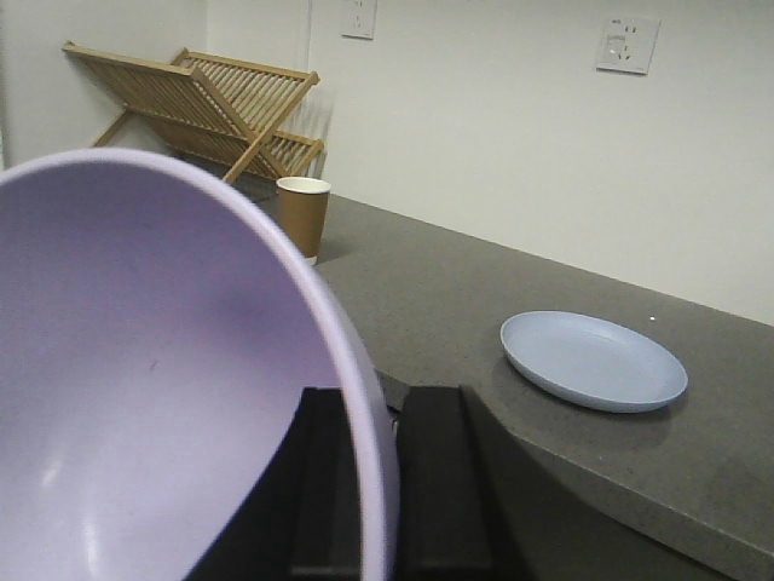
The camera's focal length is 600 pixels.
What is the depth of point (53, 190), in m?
0.133
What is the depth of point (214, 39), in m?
1.587
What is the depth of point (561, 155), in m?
1.150
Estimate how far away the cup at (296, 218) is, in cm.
95.2
